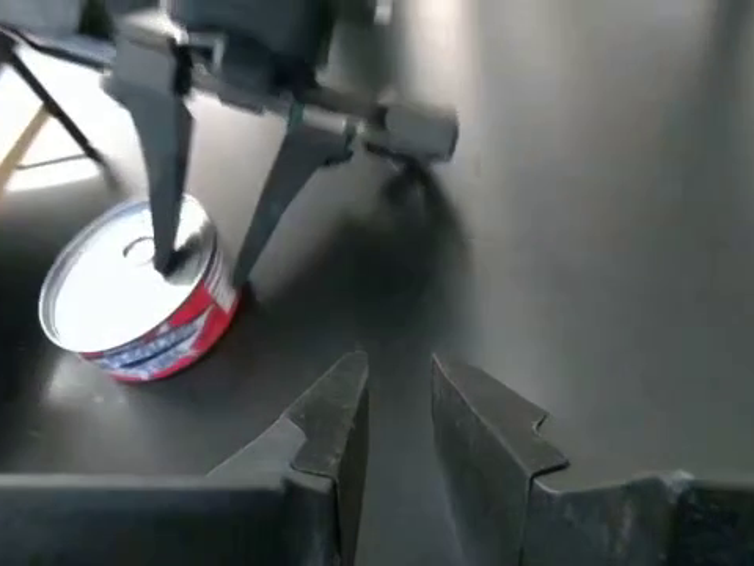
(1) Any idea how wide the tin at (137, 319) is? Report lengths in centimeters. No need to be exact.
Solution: 8
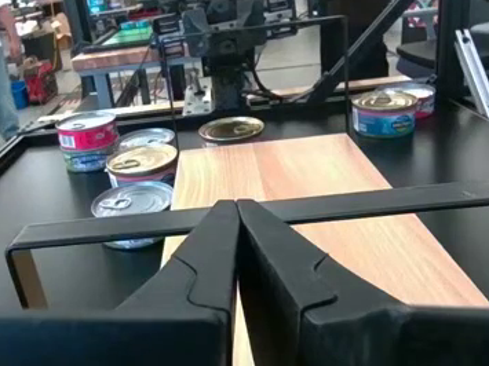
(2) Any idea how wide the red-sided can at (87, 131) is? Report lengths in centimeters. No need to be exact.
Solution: 8
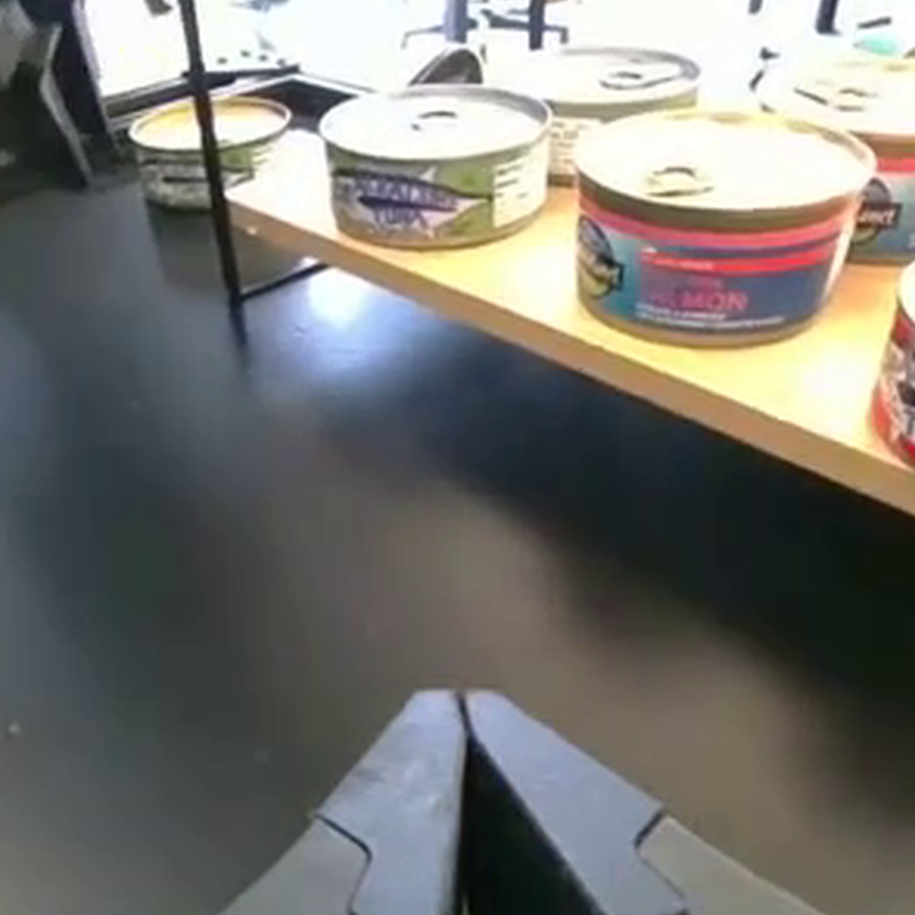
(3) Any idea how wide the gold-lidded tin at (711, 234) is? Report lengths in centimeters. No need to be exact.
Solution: 7
